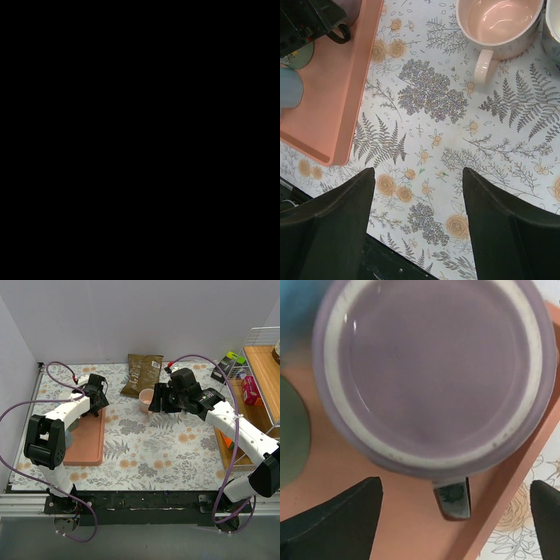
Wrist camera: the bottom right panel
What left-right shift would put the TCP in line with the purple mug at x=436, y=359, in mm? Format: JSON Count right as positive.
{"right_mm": -6}
